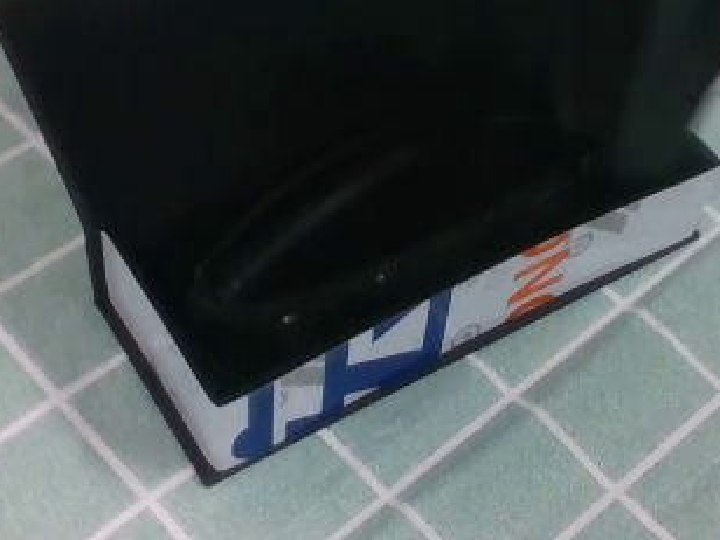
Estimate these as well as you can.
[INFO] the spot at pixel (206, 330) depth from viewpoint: 13.7 inches
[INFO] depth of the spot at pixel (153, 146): 14.0 inches
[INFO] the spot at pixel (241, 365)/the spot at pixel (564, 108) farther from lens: the spot at pixel (564, 108)
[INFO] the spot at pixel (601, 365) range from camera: 15.5 inches
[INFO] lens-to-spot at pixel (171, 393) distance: 14.5 inches
